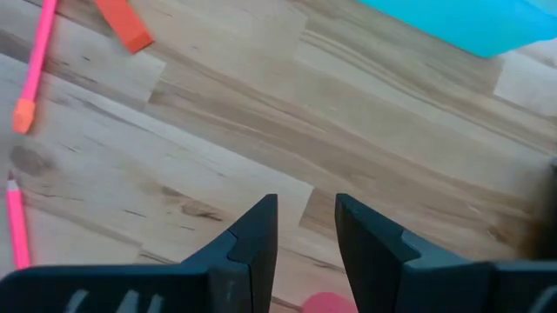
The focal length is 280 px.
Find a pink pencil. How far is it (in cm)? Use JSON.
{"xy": [16, 212], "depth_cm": 20.0}
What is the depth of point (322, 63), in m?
0.231
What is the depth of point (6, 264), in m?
0.198
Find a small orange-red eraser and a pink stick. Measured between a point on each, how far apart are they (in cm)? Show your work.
Small orange-red eraser: pixel (23, 112), depth ≈ 20.5 cm
Pink stick: pixel (33, 69), depth ≈ 20.9 cm
Gap in the image plane ≈ 3.4 cm
Depth gap = 20.9 − 20.5 = 0.4 cm
Distance = √(gap in the image plane² + depth gap²) = √(3.4² + 0.4²) = 3.4 cm
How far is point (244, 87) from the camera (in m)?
0.224
